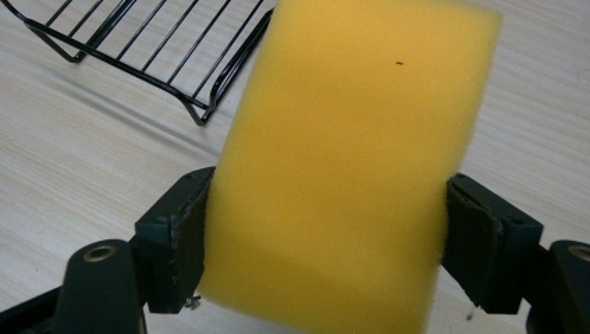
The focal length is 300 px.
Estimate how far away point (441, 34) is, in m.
0.091
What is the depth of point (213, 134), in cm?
20.5
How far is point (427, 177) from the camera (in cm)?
8.6
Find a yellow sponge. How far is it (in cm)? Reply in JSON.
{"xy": [351, 131], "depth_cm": 8.7}
